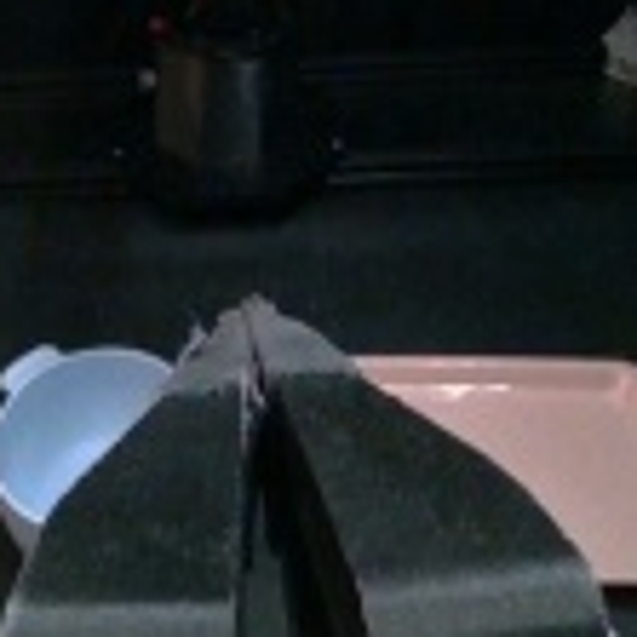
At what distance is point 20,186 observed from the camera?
785 millimetres

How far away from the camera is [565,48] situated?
1007mm

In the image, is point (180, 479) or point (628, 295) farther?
point (628, 295)

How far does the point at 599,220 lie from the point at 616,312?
0.378 feet

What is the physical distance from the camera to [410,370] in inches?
24.25

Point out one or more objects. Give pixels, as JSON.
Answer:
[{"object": "narrow point", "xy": [249, 335]}]

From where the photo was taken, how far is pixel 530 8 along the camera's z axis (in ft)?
3.287

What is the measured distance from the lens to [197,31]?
72.9cm

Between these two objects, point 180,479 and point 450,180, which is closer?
point 180,479

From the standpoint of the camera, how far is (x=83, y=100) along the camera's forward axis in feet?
3.109

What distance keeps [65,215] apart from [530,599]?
2.426 ft

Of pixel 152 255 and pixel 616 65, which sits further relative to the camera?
pixel 616 65

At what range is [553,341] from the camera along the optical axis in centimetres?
67.2

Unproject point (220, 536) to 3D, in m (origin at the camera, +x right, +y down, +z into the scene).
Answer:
(-0.009, 0.015, 0.085)

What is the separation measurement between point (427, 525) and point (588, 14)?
98.6 centimetres

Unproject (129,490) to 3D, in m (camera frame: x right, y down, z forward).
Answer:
(-0.019, 0.013, 0.091)

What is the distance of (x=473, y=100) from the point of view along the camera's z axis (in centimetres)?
93.3

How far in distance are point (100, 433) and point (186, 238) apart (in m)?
0.243
